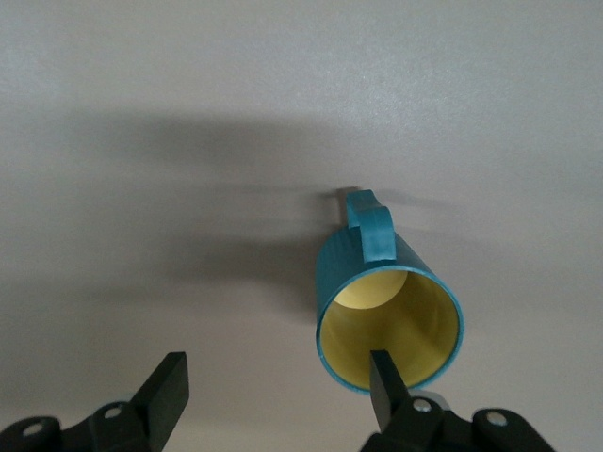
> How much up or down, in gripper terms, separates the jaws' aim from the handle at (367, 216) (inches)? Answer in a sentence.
In tool coordinates, the vertical delta from the gripper's pointing axis to the handle at (367, 216) is 2.4 inches up.
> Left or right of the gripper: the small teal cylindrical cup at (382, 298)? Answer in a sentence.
Compared with the jaws, the small teal cylindrical cup at (382, 298) is off to the right.
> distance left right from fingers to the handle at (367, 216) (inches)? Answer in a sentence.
The left-right offset of the handle at (367, 216) with respect to the end effector is 1.8 inches right.
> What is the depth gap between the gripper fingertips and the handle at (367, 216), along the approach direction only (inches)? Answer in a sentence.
The gripper's remaining advance to be level with the handle at (367, 216) is 1.6 inches.
